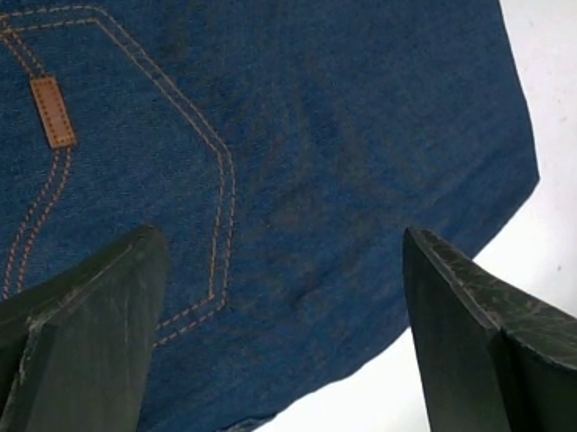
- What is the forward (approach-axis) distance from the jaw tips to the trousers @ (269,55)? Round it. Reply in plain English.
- Projected onto the approach axis, the distance from the fingertips to the trousers comes to 14 cm.
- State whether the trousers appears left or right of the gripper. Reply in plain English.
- To reach the trousers, the hand has to go left.
